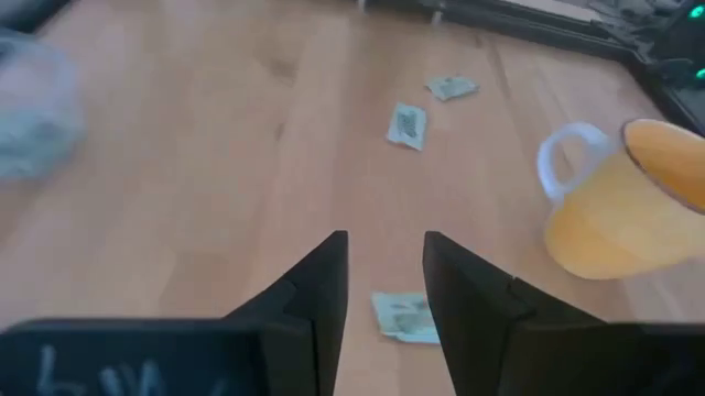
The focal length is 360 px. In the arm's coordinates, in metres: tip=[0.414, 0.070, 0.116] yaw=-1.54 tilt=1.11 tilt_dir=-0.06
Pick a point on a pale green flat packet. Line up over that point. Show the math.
Pale green flat packet: pixel (407, 317)
Going straight down, the gripper lands at: (332, 373)
Error right in the image ≈ 0.045 m
Error up in the image ≈ 0.037 m
Image right, in the arm's axes = (cos(yaw), sin(yaw)) = (cos(-1.54), sin(-1.54)) = (0.031, -1.000)
Image up, in the arm's axes = (-sin(yaw), cos(yaw)) = (1.000, 0.031)
Move = error right × image right + error up × image up = 0.045 × (0.031, -1.000) + 0.037 × (1.000, 0.031) = (0.038, -0.044) m
New position = tip + move = (0.414, 0.070) + (0.038, -0.044) = (0.452, 0.026) m
Length of the move = √(0.038² + (-0.044)²) = 0.058 m
Lined up already (within 0.02 m)? 0.058 ≥ 0.02, so no
